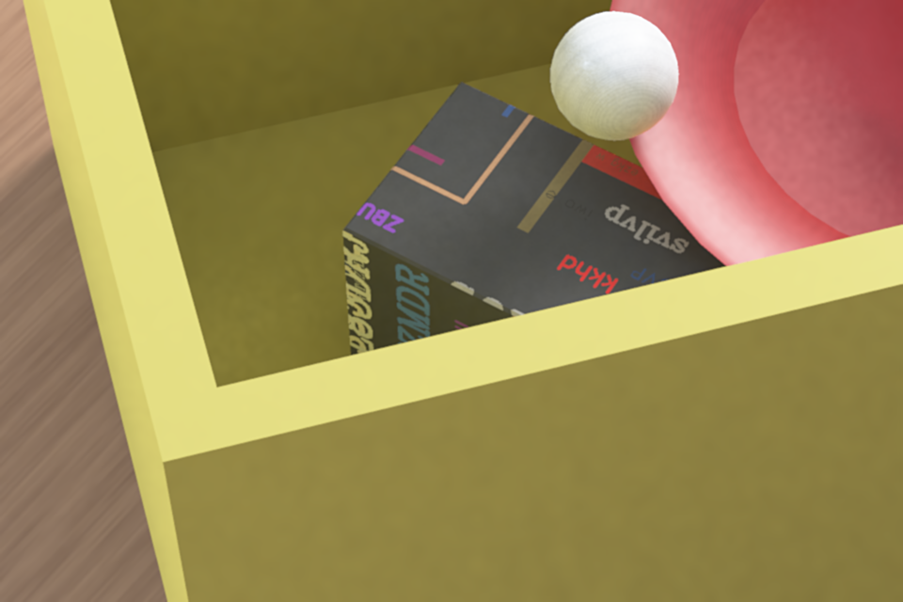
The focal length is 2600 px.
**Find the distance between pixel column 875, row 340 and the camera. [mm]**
521

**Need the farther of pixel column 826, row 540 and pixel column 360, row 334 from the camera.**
pixel column 360, row 334

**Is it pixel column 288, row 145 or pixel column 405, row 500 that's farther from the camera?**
pixel column 288, row 145

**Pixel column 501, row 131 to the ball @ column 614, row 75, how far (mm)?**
64

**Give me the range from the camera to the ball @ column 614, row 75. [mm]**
654

